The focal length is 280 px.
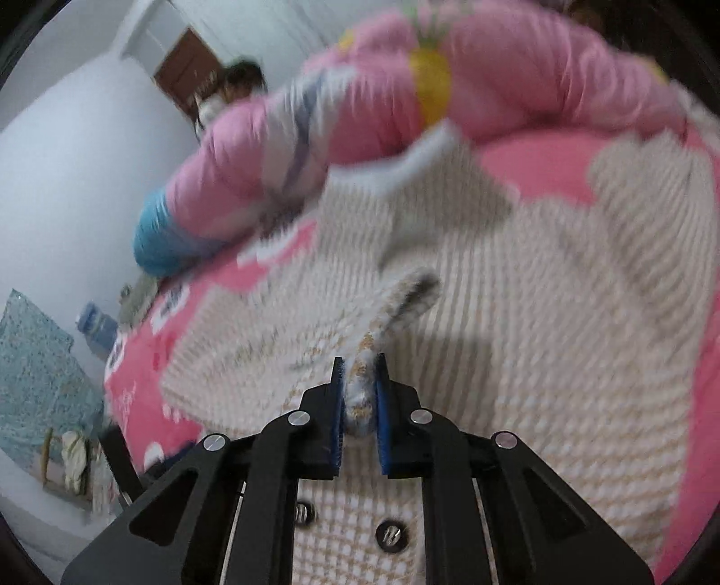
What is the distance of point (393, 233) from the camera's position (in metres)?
0.28

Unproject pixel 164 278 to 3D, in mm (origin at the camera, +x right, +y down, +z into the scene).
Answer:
(-741, -74, 879)

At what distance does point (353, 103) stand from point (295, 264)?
0.919ft

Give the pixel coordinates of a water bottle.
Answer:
[97, 329]

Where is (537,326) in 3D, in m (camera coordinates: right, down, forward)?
(0.128, 0.020, 0.166)

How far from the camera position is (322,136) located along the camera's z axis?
1.407ft

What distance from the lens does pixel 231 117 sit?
456 mm

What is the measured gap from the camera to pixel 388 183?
0.818ft

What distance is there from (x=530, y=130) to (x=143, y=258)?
3.434 feet

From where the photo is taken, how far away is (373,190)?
0.29 m

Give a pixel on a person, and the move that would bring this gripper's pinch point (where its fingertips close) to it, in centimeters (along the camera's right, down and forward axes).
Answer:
(225, 95), offset (-61.1, -97.7, 79.3)

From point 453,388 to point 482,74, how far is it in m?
0.43

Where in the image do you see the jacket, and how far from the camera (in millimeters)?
[540, 338], 158 millimeters

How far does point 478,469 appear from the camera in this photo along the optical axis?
61 millimetres

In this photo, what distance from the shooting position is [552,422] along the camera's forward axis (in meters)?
0.12

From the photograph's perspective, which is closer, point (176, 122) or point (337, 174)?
point (337, 174)

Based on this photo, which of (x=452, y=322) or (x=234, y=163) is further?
(x=234, y=163)

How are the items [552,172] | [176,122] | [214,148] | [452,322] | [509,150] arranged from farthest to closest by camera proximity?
[176,122], [214,148], [509,150], [552,172], [452,322]

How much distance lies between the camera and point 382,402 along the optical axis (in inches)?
3.47

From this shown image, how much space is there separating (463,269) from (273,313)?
0.748 ft
